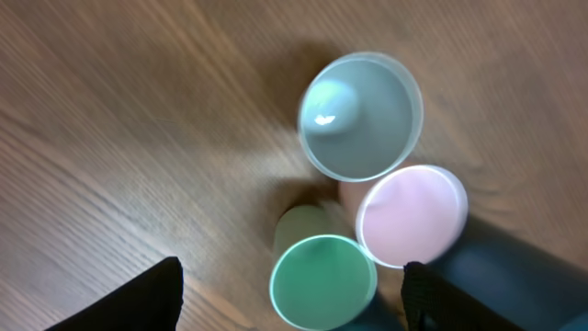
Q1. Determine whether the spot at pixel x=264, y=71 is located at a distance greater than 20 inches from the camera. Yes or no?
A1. No

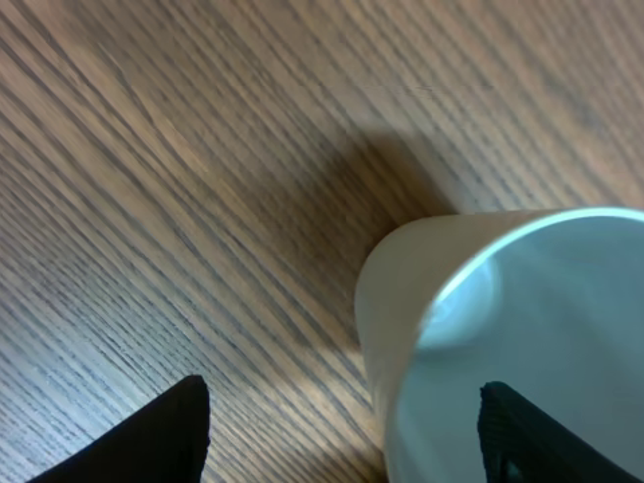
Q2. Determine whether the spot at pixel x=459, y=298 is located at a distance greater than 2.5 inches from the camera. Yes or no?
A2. Yes

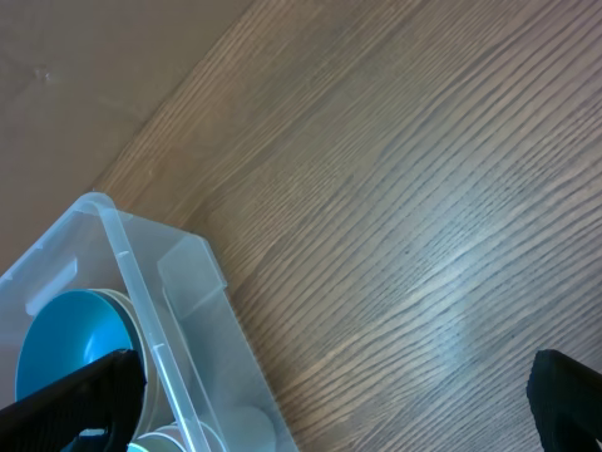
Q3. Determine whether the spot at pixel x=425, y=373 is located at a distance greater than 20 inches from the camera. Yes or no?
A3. No

